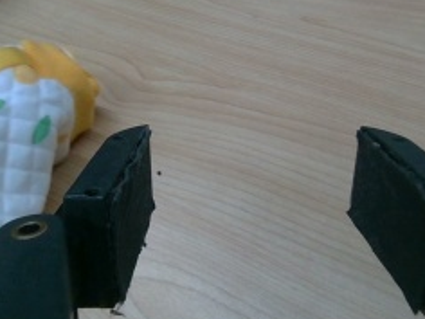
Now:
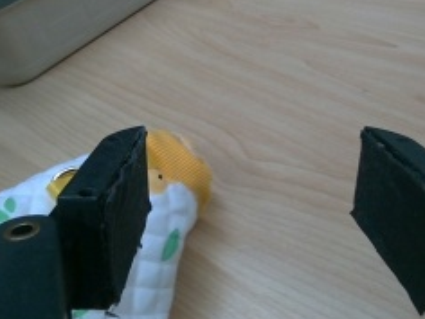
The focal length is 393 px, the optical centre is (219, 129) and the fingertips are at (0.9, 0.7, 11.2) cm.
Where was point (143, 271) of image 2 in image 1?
[13, 152]
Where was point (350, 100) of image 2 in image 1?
[241, 24]
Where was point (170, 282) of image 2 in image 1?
[45, 166]
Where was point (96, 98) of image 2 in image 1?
out of view
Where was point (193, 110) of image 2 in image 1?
[95, 45]
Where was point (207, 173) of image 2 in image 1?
[94, 84]
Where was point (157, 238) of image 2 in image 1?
[26, 123]
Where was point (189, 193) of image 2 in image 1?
[65, 89]
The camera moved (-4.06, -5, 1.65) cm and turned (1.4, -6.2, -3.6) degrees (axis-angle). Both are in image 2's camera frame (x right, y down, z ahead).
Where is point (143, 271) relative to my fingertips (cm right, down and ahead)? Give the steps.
In image 1: (13, 152)
Lens distortion: small
Without the rotation = (13, 152) rotated by (-1.4, 6.2, 3.6) degrees = (63, 149)
Shift in y = 149 - 271 = -122 px
Pixels from centre = 149 - 129 = 20 px
Depth = (focal length * move down - pixels from centre * move ahead) / shift = (393 * (-5) - 20 * 1.65) / (-122) = (-1965 - 33) / (-122) = -1998 / (-122) = 16.4 cm
Right of the camera = (x - centre x) * depth / focal length = (143 - 219) * 16.4 / 393 = -3.2 cm
Down from the camera = (y - centre y) * depth / focal length = (271 - 129) * 16.4 / 393 = 5.9 cm
Offset = (right, down, depth) - fingertips = (-3.2, 5.9, 16.4) - (0.9, 0.7, 11.2) = (-4.1, 5.2, 5.2) cm
Between the fingers? no
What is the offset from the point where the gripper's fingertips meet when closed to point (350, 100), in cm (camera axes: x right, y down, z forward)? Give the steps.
In image 1: (241, 24)
Lens distortion: small
Without the rotation = (241, 24) rotated by (-1.4, 6.2, 3.6) degrees = (290, 36)
Shift in y = 36 - 100 = -64 px
Pixels from centre = 36 - 129 = -93 px
Depth = (focal length * move down - pixels from centre * move ahead) / shift = (393 * (-5) - (-93) * 1.65) / (-64) = (-1965 - (-153.45)) / (-64) = -1811.55 / (-64) = 28.3 cm
Right of the camera = (x - centre x) * depth / focal length = (350 - 219) * 28.3 / 393 = 9.4 cm
Down from the camera = (y - centre y) * depth / focal length = (100 - 129) * 28.3 / 393 = -2.1 cm
Offset = (right, down, depth) - fingertips = (9.4, -2.1, 28.3) - (0.9, 0.7, 11.2) = (8.5, -2.8, 17.1) cm
Between the fingers? no
